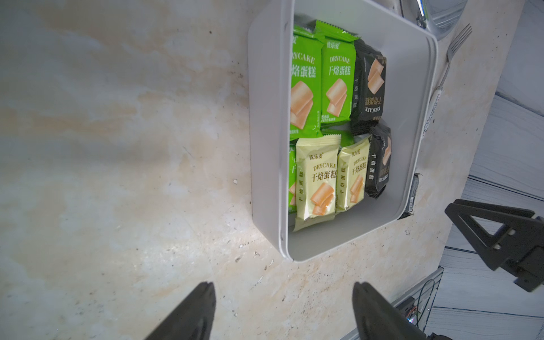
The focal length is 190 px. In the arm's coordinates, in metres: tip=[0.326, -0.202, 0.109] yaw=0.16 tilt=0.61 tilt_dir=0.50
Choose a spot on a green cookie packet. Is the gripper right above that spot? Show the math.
Green cookie packet: at (305, 126)
Going straight down, the gripper lands at: (219, 211)
Error right in the picture ≈ 0.063 m
Error up in the picture ≈ 0.069 m
Picture right, in the arm's axes = (cos(yaw), sin(yaw)) = (cos(0.16), sin(0.16)) = (0.987, 0.159)
Picture up, in the arm's axes = (-sin(yaw), cos(yaw)) = (-0.159, 0.987)
Move = error right · picture right + error up · picture up = 0.063 · (0.987, 0.159) + 0.069 · (-0.159, 0.987) = (0.051, 0.078) m
New position = tip + move = (0.326, -0.202) + (0.051, 0.078) = (0.377, -0.124) m
Length of the move = √(0.051² + 0.078²) = 0.093 m
Lined up (within 0.02 m)? 0.093 ≥ 0.02, so no
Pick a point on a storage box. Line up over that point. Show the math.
Storage box: at (408, 46)
Going straight down, the gripper lands at: (219, 211)
Error right in the picture ≈ 0.187 m
Error up in the picture ≈ 0.139 m
Picture right, in the arm's axes = (cos(yaw), sin(yaw)) = (cos(0.16), sin(0.16)) = (0.987, 0.159)
Picture up, in the arm's axes = (-sin(yaw), cos(yaw)) = (-0.159, 0.987)
Move = error right · picture right + error up · picture up = 0.187 · (0.987, 0.159) + 0.139 · (-0.159, 0.987) = (0.162, 0.167) m
New position = tip + move = (0.326, -0.202) + (0.162, 0.167) = (0.488, -0.035) m
Length of the move = √(0.162² + 0.167²) = 0.233 m
Already lined up (within 0.02 m)? 0.233 ≥ 0.02, so no
